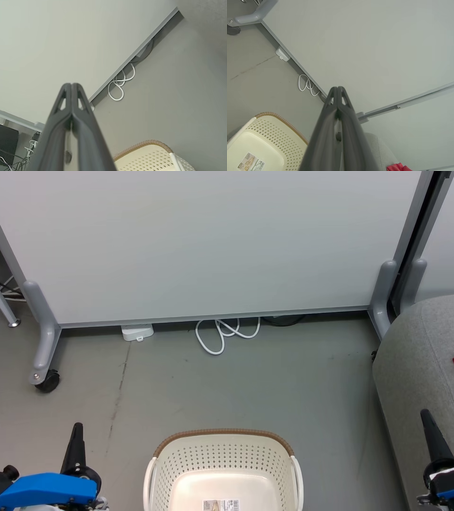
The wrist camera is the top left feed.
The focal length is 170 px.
- Compute the depth of the point at x=146, y=170 in camera coordinates. Answer in cm. Tell me briefly.
- Roughly 56.9 cm.
- Compute the depth of the basket located at x=156, y=163 in camera coordinates. Answer in cm. Tell me briefly.
- Roughly 54.2 cm.
- Compute the depth of the point at x=22, y=45 in camera coordinates. Answer in cm. Tell me briefly.
- Roughly 66.7 cm.
- Compute the depth of the point at x=158, y=88 in camera coordinates. Answer in cm. Tell me briefly.
- Roughly 74.4 cm.
- Compute the depth of the point at x=83, y=8 in camera coordinates. Answer in cm. Tell me briefly.
- Roughly 64.6 cm.
- Compute the depth of the point at x=107, y=33 in camera coordinates. Answer in cm. Tell me briefly.
- Roughly 74.2 cm.
- Along the viewing direction, how far away is the point at x=213, y=144 (cm)? Tell me briefly.
- The camera is 51.9 cm from the point at x=213, y=144.
